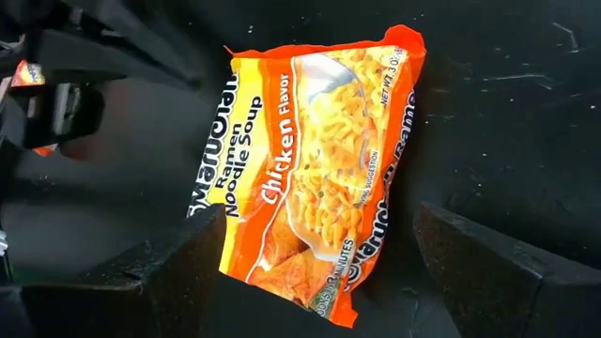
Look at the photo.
the point at <454, 140> distance from viewpoint	14 centimeters
deeper of the point at <240, 240> and the point at <376, 112>	The point at <240, 240>
the point at <368, 225> observed depth	12 centimeters
closest between the point at <223, 304> and the point at <496, 61>	The point at <496, 61>
